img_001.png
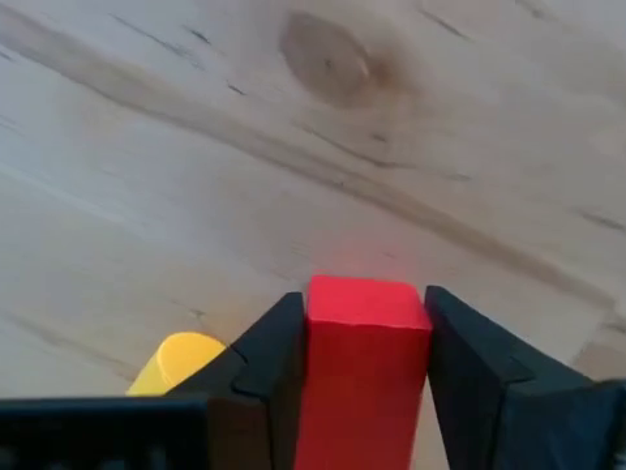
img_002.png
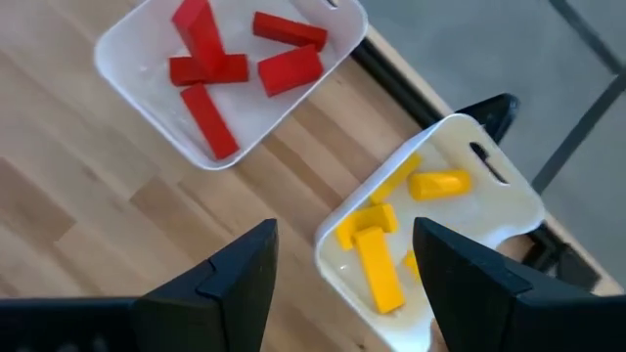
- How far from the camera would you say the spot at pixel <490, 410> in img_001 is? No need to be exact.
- 64 mm
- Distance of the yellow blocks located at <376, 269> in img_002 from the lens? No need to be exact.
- 339 mm
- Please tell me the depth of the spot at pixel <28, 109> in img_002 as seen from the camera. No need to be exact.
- 302 mm
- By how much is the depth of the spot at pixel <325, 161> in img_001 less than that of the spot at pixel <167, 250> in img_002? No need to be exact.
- 203 mm
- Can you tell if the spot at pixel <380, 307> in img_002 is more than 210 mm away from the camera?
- yes
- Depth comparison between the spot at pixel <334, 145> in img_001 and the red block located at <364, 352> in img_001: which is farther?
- the spot at pixel <334, 145> in img_001
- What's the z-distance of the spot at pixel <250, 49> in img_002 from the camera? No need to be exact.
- 338 mm
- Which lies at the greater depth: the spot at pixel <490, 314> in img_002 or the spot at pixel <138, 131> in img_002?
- the spot at pixel <138, 131> in img_002
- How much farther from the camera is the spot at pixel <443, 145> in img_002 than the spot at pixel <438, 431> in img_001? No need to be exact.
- 220 mm
